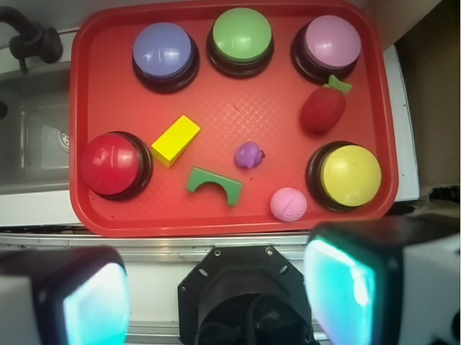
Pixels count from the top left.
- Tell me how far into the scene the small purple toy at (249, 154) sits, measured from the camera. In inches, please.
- 10.9 in.
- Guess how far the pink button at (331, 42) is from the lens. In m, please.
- 0.279 m.
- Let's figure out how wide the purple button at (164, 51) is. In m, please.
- 0.078 m.
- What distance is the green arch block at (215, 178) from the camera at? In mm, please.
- 271 mm.
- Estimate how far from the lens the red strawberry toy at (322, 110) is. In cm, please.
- 26.3 cm.
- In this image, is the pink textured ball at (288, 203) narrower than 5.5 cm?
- Yes.
